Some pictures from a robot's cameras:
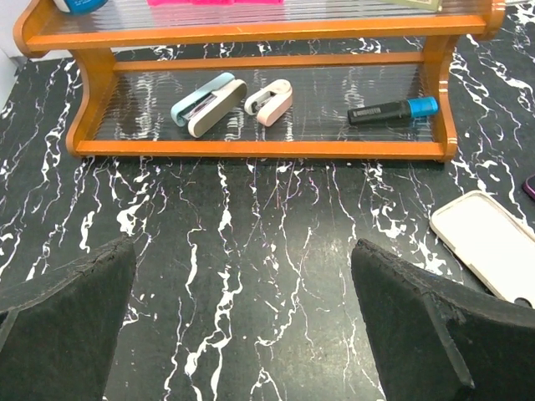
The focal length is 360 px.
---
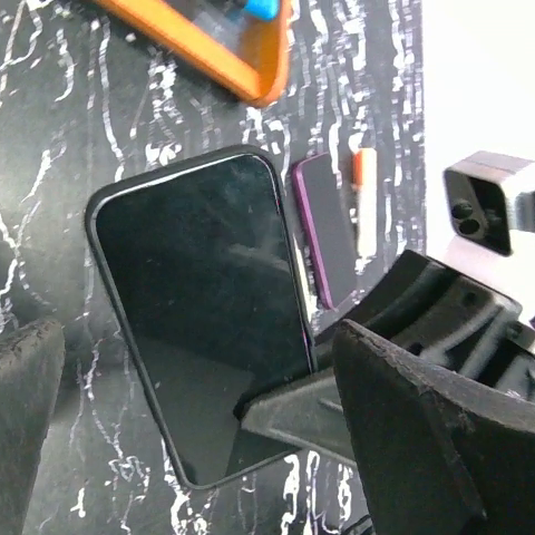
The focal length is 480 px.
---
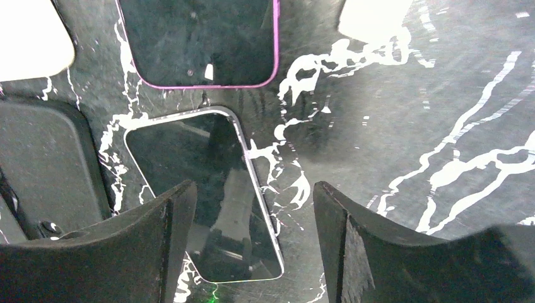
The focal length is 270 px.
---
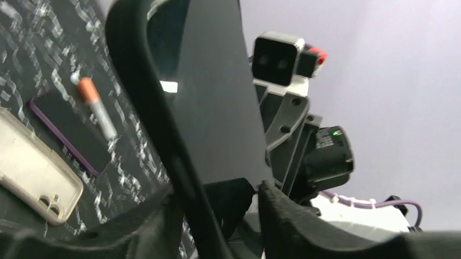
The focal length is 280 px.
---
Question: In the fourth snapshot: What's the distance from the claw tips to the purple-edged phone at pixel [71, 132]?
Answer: 375 mm

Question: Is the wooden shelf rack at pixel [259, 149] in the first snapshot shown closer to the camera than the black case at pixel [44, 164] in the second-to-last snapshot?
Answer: no

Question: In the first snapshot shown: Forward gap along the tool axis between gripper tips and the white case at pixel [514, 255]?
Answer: 111 mm

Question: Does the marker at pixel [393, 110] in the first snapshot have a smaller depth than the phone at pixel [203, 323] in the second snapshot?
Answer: no

